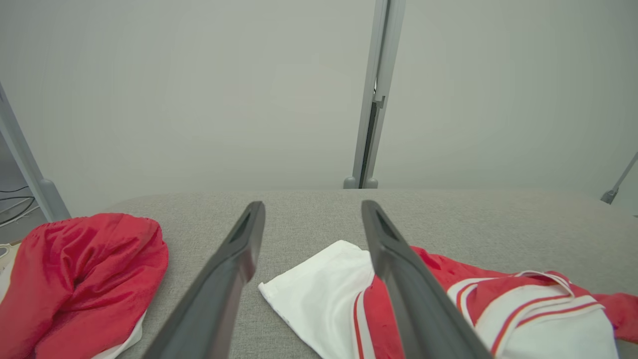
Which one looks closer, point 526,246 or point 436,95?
point 526,246

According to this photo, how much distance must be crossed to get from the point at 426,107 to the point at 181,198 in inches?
27.54

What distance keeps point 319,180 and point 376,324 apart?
653 millimetres

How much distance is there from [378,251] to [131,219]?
0.925 ft

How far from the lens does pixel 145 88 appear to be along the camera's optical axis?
0.64 metres

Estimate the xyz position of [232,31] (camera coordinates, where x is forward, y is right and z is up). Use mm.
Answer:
(597, -218, 396)

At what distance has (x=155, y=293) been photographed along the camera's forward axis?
25.6 centimetres

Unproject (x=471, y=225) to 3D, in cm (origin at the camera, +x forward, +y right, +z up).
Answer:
(39.0, 24.6, -5.7)

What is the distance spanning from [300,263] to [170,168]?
653 millimetres

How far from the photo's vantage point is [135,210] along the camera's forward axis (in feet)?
1.34

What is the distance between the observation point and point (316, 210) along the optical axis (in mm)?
415

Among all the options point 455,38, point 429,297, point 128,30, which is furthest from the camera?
point 455,38

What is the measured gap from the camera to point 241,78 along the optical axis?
652mm

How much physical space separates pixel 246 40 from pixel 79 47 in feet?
1.36

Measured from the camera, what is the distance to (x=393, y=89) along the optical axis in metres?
0.70

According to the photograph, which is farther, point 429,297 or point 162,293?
point 162,293

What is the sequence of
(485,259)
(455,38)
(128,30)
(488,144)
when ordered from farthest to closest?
(488,144), (455,38), (128,30), (485,259)

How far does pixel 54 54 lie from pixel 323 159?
0.76 metres

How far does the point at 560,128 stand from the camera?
2.588 feet

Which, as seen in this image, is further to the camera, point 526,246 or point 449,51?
point 449,51

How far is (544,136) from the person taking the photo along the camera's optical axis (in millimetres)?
800

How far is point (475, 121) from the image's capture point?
763mm

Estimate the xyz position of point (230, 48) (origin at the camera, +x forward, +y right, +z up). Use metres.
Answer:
(0.615, -0.227, 0.362)
